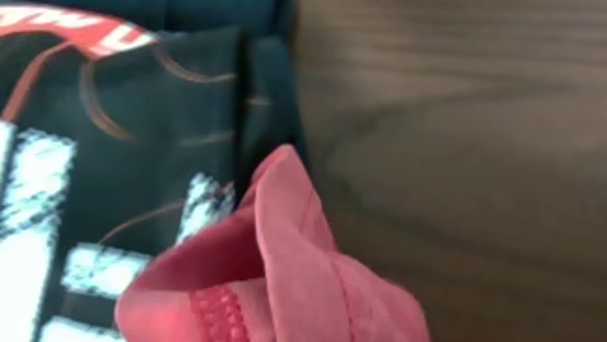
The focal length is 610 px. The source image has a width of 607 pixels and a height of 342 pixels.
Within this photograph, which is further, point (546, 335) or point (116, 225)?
point (546, 335)

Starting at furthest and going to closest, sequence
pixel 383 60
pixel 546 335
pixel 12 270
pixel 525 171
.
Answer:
pixel 383 60 → pixel 525 171 → pixel 546 335 → pixel 12 270

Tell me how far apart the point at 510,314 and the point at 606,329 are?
0.100ft

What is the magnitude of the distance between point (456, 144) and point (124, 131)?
0.16 metres

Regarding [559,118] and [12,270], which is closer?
[12,270]

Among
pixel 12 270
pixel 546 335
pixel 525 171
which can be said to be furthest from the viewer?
pixel 525 171

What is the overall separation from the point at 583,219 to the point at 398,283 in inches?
2.78

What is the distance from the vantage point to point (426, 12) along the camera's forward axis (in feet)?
0.92

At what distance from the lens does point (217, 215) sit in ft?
0.44

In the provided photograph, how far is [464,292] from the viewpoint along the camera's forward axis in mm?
231

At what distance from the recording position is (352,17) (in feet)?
0.93

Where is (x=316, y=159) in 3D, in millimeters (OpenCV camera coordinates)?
(4, -4, 257)

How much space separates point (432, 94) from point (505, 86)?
28mm

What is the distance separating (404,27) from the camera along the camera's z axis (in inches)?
10.93

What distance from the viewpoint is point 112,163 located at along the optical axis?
0.424 ft

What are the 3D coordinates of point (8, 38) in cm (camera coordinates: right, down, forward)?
(-7.1, -3.2, 13.8)

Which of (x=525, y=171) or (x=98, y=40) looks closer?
(x=98, y=40)

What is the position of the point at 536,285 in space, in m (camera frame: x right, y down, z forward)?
(0.083, 0.041, 0.230)

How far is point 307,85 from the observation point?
272 millimetres

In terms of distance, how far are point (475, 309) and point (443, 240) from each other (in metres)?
0.03

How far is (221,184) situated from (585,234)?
157mm

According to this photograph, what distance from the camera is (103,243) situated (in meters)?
0.13

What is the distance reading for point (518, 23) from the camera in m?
0.27
